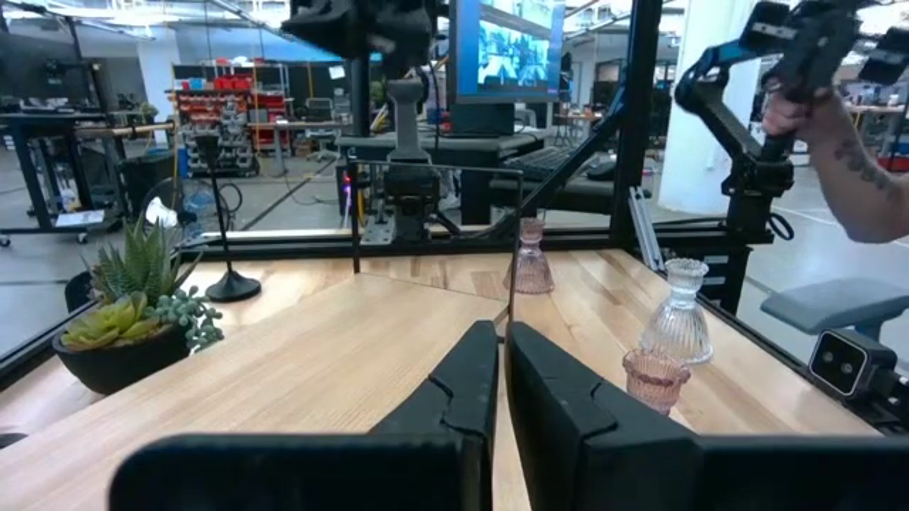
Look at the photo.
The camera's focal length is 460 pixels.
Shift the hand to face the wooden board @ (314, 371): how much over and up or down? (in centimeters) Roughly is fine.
13 left, 16 down
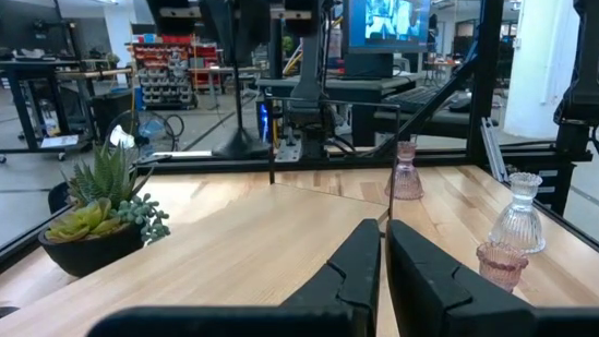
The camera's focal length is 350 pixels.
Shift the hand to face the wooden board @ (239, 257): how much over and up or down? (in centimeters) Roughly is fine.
13 left, 15 down
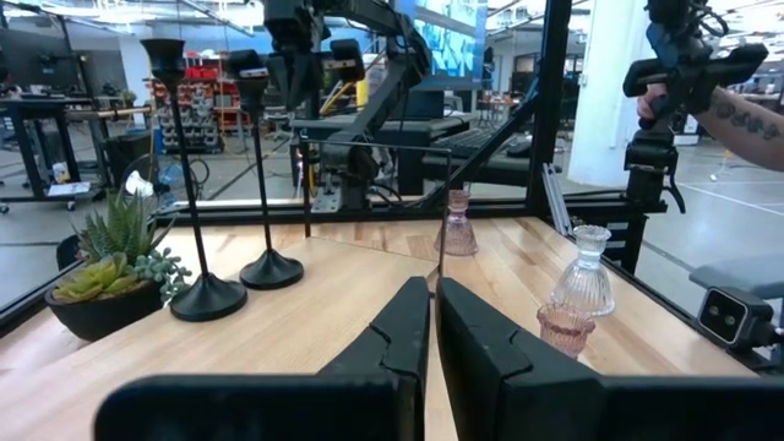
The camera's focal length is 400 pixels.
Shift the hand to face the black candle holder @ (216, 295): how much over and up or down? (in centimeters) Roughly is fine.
18 left, 14 down
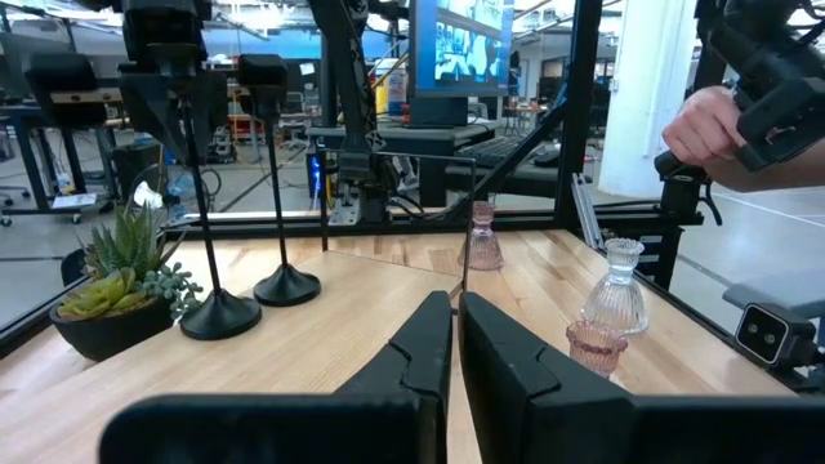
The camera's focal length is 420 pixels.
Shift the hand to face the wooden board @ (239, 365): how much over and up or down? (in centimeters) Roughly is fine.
15 left, 16 down
